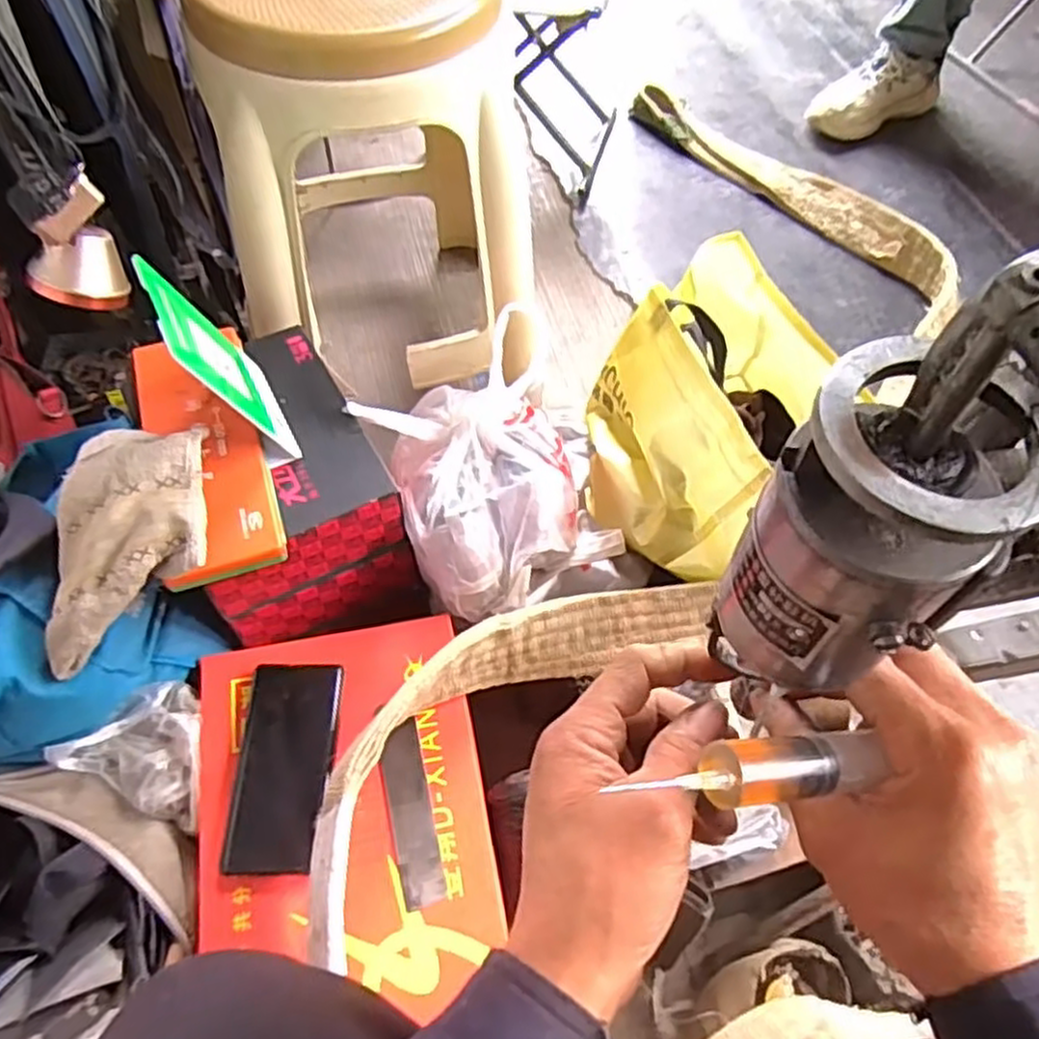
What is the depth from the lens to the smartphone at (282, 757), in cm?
59.9
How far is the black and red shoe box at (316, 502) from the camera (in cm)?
69.2
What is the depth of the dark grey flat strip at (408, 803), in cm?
59.4
